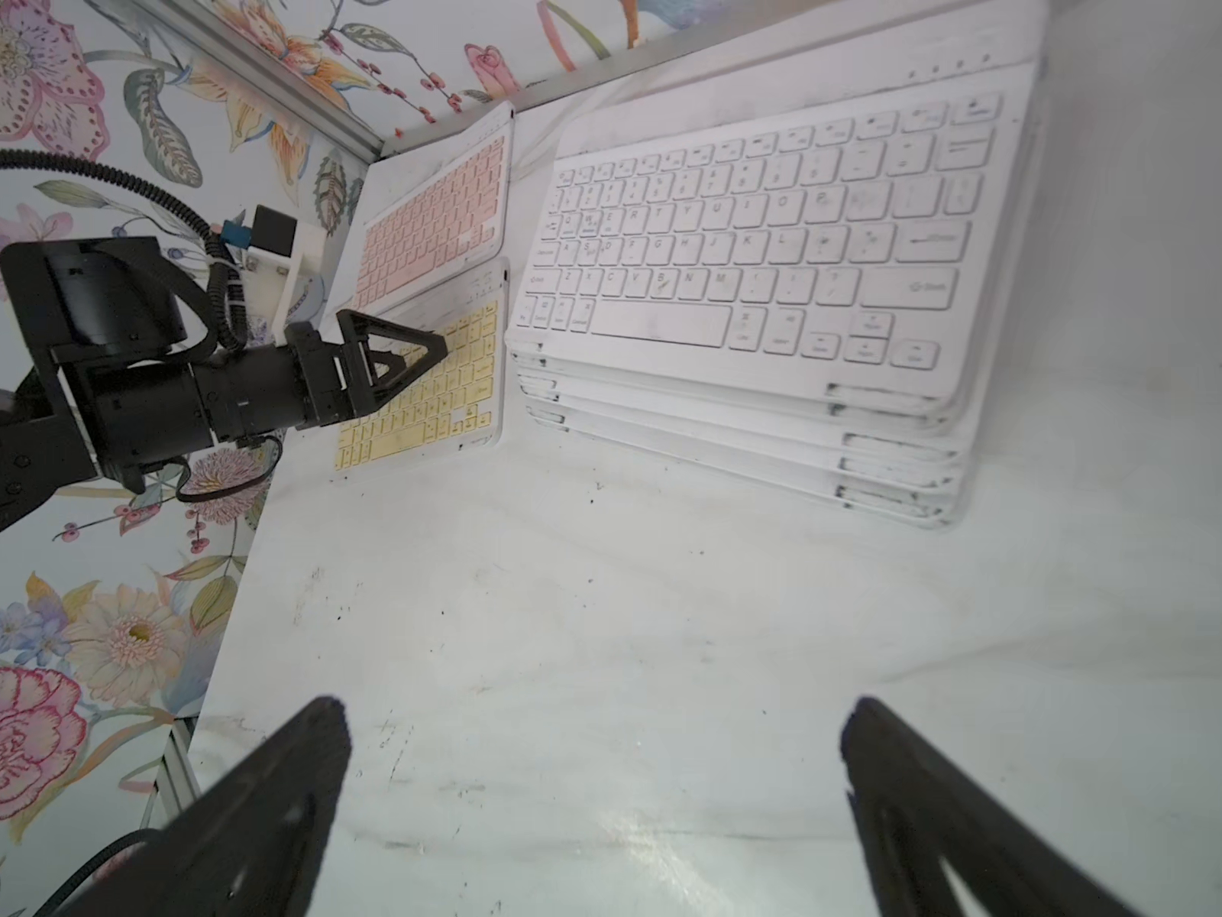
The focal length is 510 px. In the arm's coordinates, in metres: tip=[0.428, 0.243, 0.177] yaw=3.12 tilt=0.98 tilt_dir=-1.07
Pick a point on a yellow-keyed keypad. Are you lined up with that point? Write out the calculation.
Yellow-keyed keypad: pixel (438, 409)
Going straight down, the gripper lands at: (824, 678)
Error right in the image ≈ -0.282 m
Error up in the image ≈ 0.183 m
Image right, in the arm's axes = (cos(yaw), sin(yaw)) = (cos(3.12), sin(3.12)) = (-1.000, 0.022)
Image up, in the arm's axes = (-sin(yaw), cos(yaw)) = (-0.022, -1.000)
Move = error right * image right + error up * image up = -0.282 * (-1.000, 0.022) + 0.183 * (-0.022, -1.000) = (0.278, -0.189) m
Target = tip + move = (0.428, 0.243) + (0.278, -0.189) = (0.706, 0.054) m
Length of the move = sqrt(0.278^2 + (-0.189)^2) = 0.336 m
Lined up (within 0.02 m)? 0.336 >= 0.02, so no
